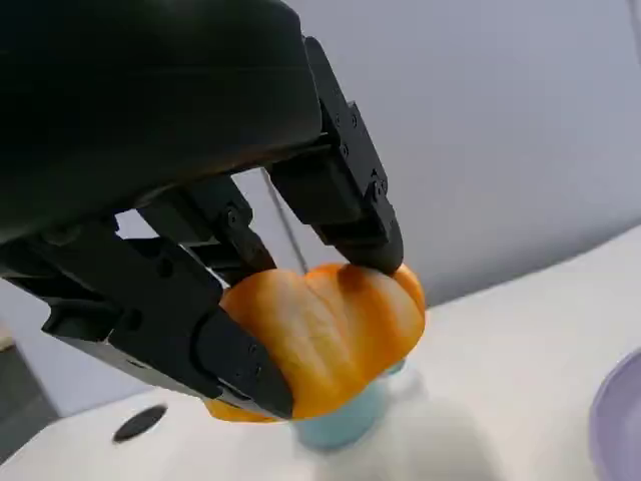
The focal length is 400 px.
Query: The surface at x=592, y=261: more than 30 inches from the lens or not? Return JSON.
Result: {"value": false}
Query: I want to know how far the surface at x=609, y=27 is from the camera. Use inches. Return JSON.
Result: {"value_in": 15.3}
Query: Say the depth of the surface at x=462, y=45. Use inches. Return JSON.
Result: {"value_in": 16.0}
